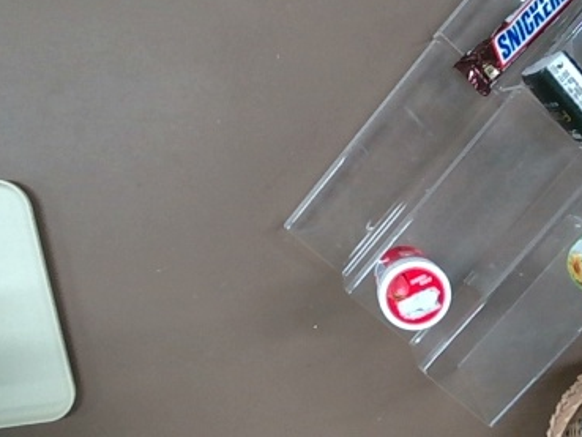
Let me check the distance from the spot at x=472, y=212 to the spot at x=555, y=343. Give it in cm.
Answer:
15 centimeters
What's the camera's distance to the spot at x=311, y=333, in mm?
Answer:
631 millimeters
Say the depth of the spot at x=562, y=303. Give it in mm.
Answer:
566 millimeters
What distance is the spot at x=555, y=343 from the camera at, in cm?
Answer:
56 centimeters
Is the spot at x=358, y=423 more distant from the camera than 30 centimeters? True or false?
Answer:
true
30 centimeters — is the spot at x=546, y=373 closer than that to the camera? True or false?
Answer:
false
